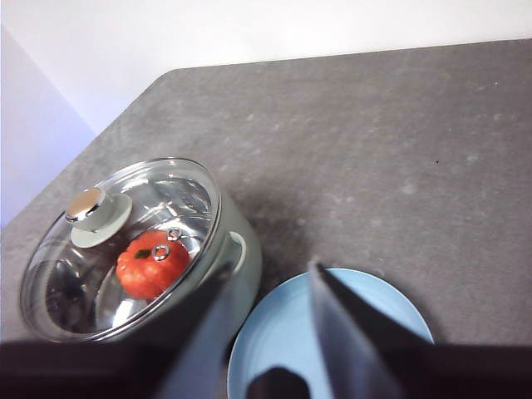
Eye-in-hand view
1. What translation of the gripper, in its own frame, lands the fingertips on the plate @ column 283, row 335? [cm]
In the end effector's own frame, reaching the plate @ column 283, row 335 takes a move of 1.2 cm to the right, 21.7 cm down and 21.4 cm forward.
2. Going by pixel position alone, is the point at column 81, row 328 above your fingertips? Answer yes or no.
No.
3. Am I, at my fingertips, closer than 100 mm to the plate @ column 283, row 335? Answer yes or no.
No.
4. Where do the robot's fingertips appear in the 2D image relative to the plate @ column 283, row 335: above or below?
In the 2D image, the robot's fingertips are above the plate @ column 283, row 335.
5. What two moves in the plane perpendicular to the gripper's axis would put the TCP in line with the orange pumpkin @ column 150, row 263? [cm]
It's 13.3 cm to the left and 14.3 cm down in the gripper's frame.
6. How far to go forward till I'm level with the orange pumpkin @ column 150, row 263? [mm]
243 mm ahead.
